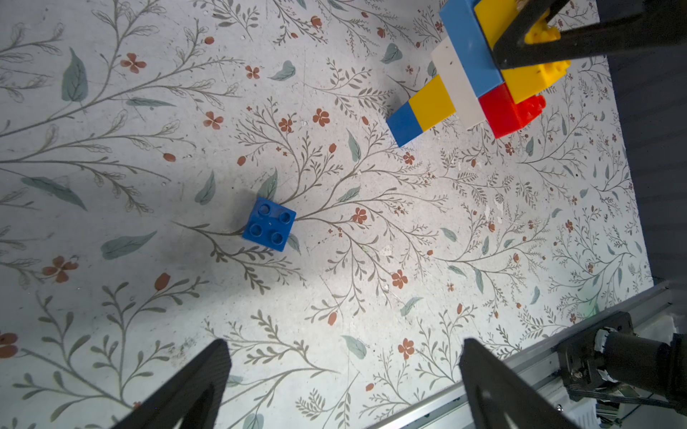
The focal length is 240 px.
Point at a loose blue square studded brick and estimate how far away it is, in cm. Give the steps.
Position in the image: (269, 223)
Endpoints: (249, 216), (290, 232)
Size in pixels = sqrt((290 - 249)**2 + (232 - 216)**2) = 44 px
True size ~ 3.2 cm
Distance = focal length * true size / size in pixels = 240 * 3.2 / 44 = 17.5 cm
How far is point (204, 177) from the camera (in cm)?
18.6
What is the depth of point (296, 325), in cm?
20.1
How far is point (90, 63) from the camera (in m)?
0.17
